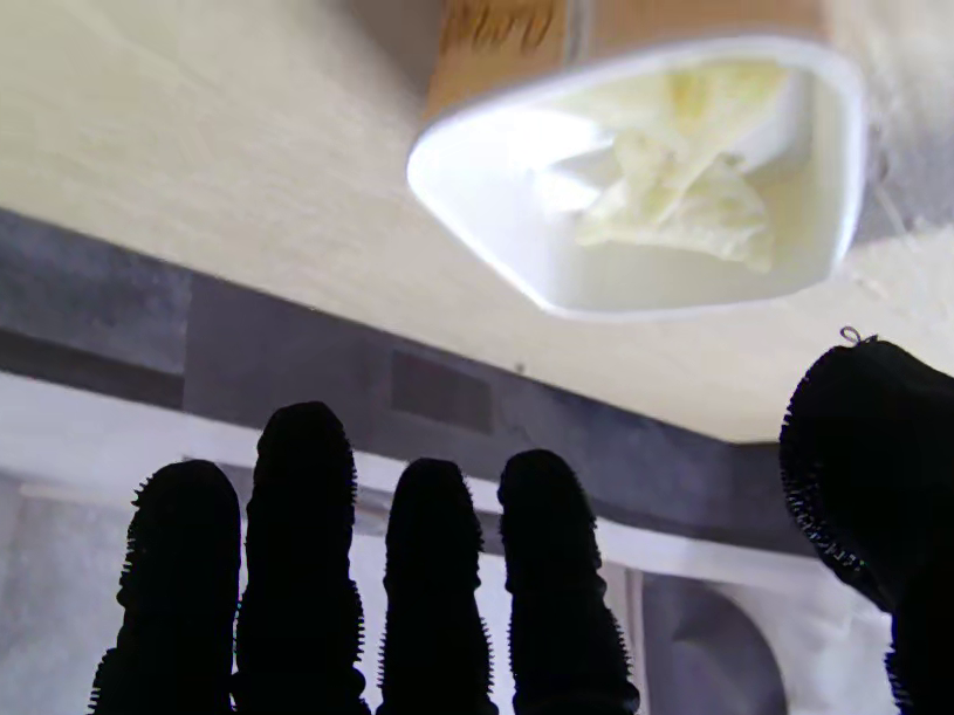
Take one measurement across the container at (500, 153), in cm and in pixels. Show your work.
True span ≈ 12.4 cm
Edges: (409, 159), (864, 159)
Span in the image = 864 − 409 = 455 px
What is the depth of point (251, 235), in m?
0.365
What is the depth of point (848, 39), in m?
0.194
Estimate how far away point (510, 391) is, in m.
0.647
